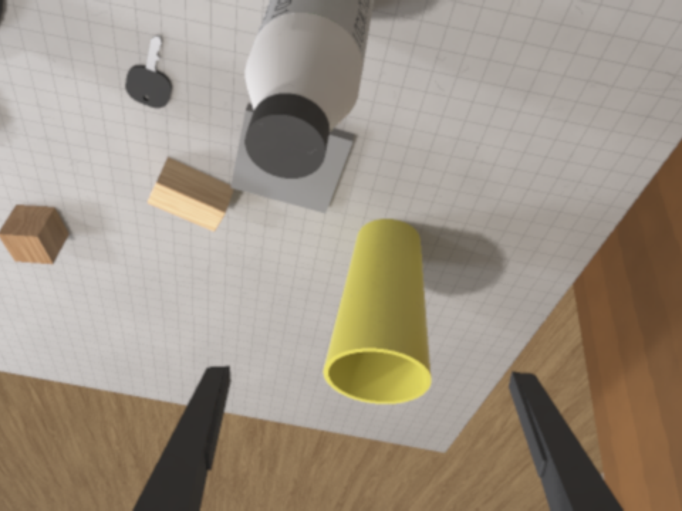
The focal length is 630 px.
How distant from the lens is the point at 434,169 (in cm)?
40.5

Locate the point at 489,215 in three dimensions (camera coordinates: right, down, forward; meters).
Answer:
(0.102, -0.028, 0.430)

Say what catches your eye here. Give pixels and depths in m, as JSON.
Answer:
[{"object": "tile", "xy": [293, 190], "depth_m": 0.422}, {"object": "cup", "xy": [382, 320], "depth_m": 0.377}, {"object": "cube", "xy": [33, 234], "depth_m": 0.455}, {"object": "key", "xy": [149, 80], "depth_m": 0.373}, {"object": "bottle", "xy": [303, 80], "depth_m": 0.231}, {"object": "block", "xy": [191, 195], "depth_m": 0.413}]

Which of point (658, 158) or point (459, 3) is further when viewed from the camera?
point (658, 158)

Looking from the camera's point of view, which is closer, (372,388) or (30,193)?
(372,388)

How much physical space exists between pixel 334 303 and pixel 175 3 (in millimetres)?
272

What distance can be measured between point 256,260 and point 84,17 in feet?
0.705

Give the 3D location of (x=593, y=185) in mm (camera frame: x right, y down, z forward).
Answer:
(160, -45, 400)

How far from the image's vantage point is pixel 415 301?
39.8cm

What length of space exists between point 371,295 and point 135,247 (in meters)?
0.216

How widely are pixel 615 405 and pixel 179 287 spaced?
540mm

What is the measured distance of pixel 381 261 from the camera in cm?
41.2

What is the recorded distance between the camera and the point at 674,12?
1.020ft

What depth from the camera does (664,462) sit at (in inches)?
25.35

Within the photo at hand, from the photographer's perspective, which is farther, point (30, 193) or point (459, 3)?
point (30, 193)

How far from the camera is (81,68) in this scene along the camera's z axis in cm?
37.6

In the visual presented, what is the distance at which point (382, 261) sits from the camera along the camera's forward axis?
0.412 metres

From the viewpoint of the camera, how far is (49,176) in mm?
450
